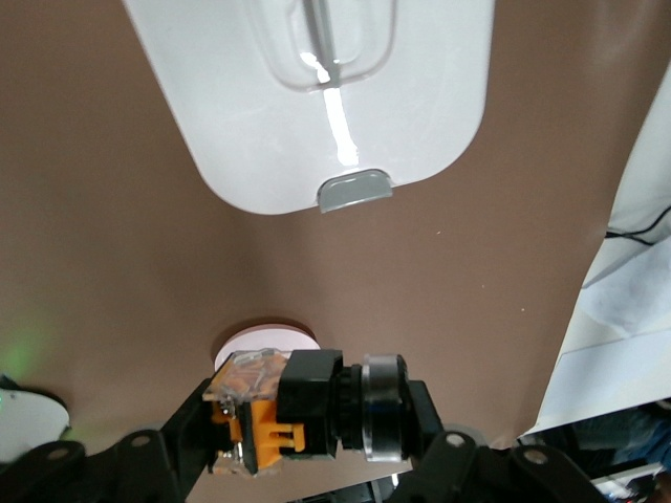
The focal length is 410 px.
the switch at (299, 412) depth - 121 millimeters.
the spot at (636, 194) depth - 637 millimeters.
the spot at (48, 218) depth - 474 millimeters.
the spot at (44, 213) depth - 469 millimeters.
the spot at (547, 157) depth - 559 millimeters.
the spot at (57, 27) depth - 363 millimeters.
